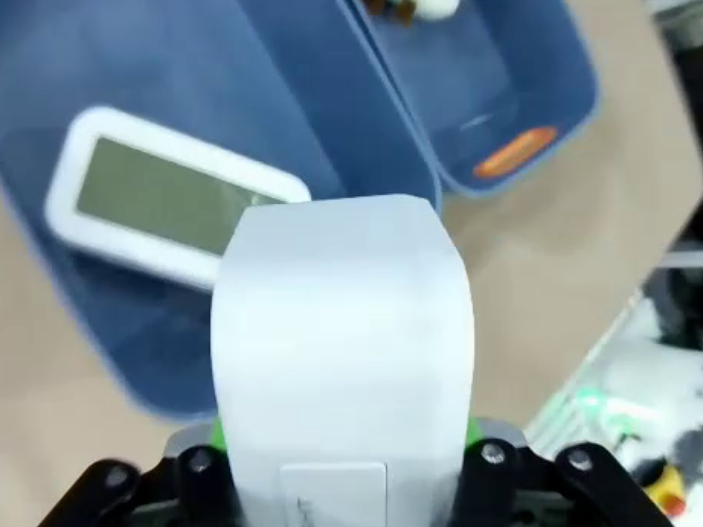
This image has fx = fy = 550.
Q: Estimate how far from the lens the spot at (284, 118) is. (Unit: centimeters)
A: 36 cm, roughly.
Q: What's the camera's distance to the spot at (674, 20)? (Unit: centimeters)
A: The depth is 208 cm.
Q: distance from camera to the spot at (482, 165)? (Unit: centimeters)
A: Around 38 cm.
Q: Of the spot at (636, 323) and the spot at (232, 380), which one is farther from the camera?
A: The spot at (636, 323) is farther.
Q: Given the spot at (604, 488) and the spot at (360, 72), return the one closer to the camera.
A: Going with the spot at (604, 488).
